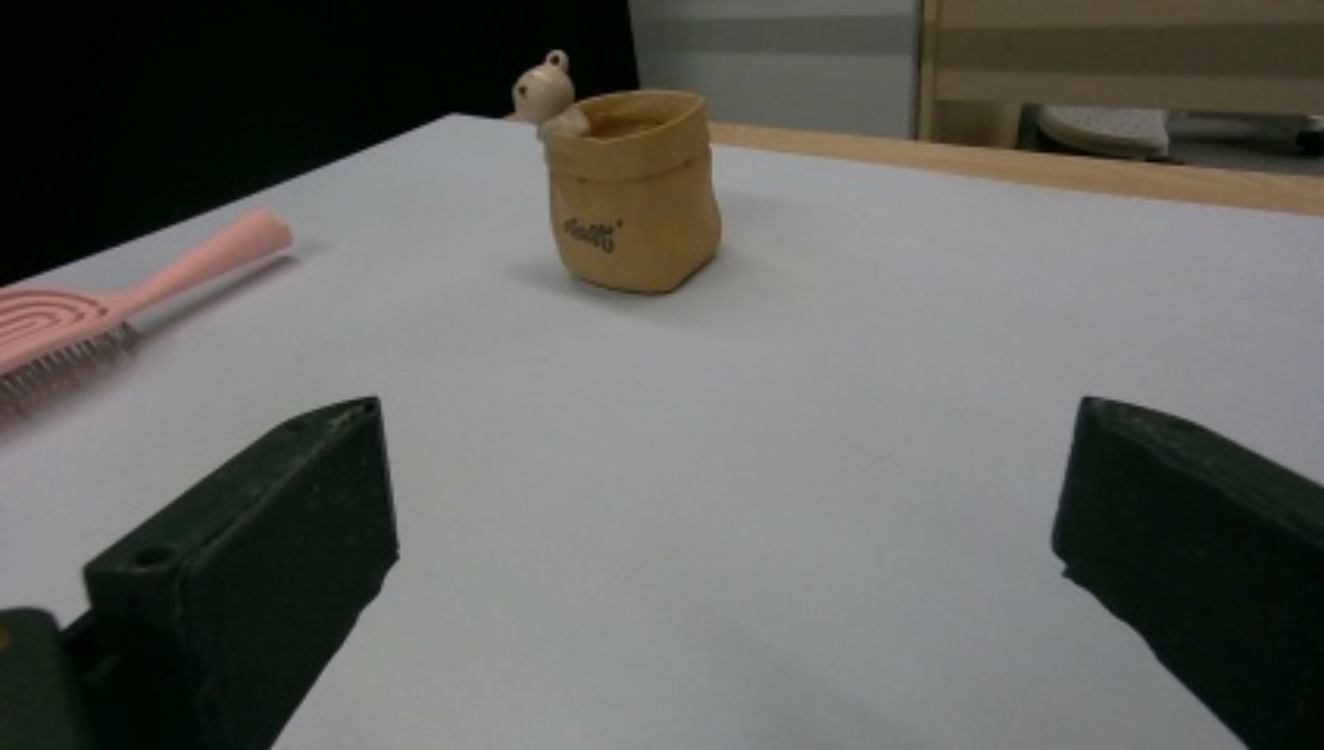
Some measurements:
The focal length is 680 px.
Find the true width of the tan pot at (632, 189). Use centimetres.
About 7.6cm across.
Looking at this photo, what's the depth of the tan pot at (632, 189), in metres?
Its depth is about 0.294m.
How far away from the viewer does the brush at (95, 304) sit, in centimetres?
About 36.5cm.
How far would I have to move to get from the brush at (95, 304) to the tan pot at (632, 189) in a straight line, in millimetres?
They're about 305mm apart.
